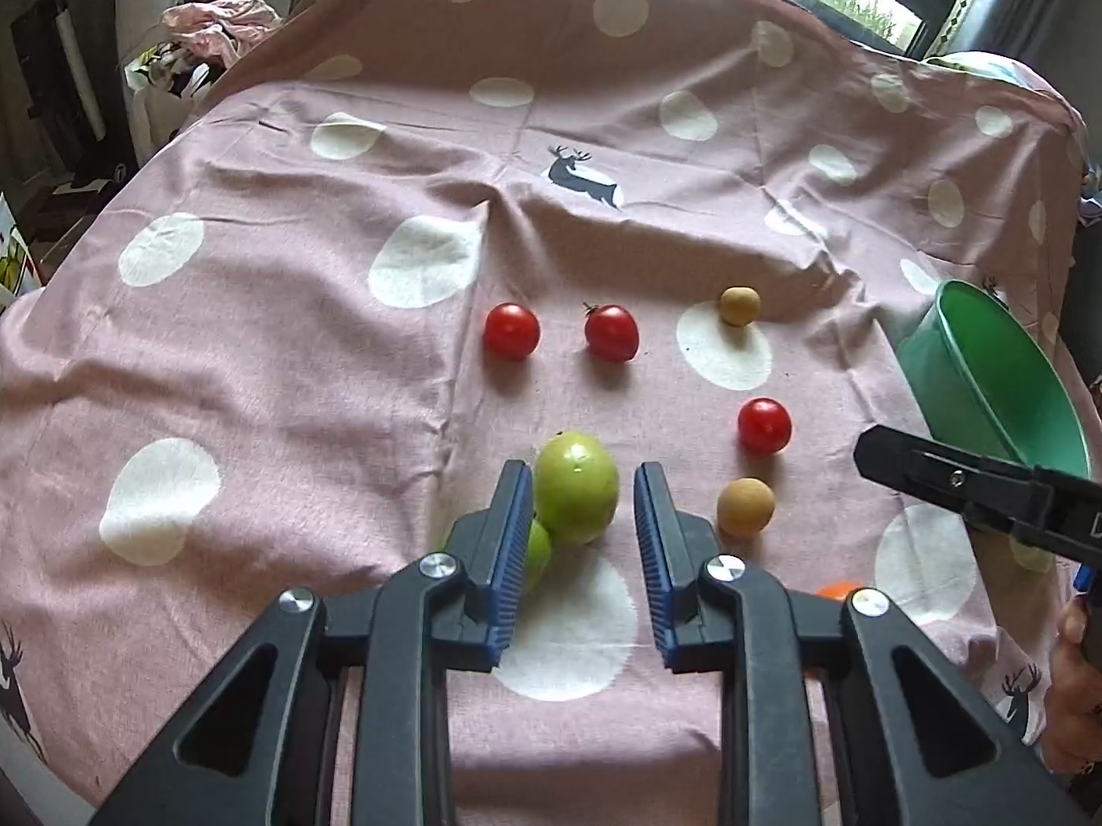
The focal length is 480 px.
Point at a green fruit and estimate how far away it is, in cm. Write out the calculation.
Position in the image: (574, 471)
Opposite edges: (575, 432), (575, 542)
Span in pixels = 542 - 432 = 110 px
True span ≈ 4.3 cm
Distance from the camera = focal length × true span / span in pixels = 480 × 4.3 / 110 = 18.8 cm
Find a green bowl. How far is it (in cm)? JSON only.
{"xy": [964, 393], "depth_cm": 21.4}
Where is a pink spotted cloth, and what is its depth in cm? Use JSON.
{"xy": [249, 393], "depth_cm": 18.1}
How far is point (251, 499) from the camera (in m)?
0.145
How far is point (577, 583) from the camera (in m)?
0.176
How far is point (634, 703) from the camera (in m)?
0.141
